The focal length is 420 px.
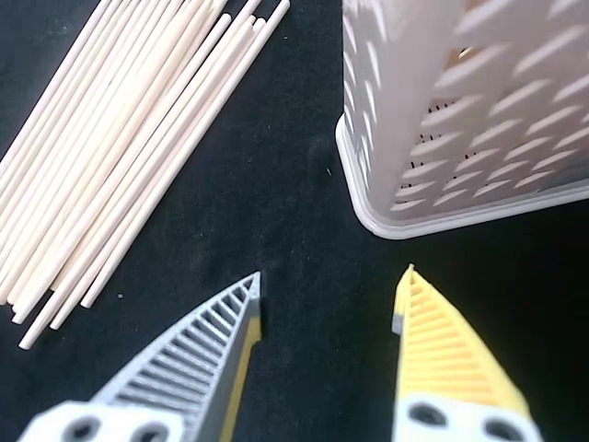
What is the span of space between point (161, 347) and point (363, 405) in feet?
0.340

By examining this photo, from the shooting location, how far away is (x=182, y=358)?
9.3cm

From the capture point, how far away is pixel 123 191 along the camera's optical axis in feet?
0.688

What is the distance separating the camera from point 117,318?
0.191 meters

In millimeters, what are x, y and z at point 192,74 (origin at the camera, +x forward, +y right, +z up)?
(229, -50, 78)

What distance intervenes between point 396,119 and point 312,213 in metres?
0.090

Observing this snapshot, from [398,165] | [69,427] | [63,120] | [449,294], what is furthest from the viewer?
[63,120]

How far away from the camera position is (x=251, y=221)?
19.8 cm

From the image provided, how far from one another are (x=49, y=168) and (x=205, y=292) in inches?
4.40

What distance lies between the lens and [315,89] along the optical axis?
218 millimetres

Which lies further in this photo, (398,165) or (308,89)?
(308,89)

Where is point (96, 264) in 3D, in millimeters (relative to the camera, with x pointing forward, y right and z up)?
(201, -90, -23)

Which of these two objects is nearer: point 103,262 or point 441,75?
point 441,75

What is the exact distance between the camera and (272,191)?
7.95 inches

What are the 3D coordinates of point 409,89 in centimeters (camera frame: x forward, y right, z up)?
(9.8, 2.9, 3.0)

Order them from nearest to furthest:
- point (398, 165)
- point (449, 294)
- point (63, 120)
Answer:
point (398, 165) < point (449, 294) < point (63, 120)

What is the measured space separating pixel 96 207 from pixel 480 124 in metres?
0.177

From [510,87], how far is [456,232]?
96mm

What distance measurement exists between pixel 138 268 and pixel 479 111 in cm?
15.8

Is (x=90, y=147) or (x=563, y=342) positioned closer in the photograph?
(x=563, y=342)

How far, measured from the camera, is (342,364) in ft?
0.567

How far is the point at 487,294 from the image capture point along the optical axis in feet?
0.574

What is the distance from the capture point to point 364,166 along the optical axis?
6.47 inches
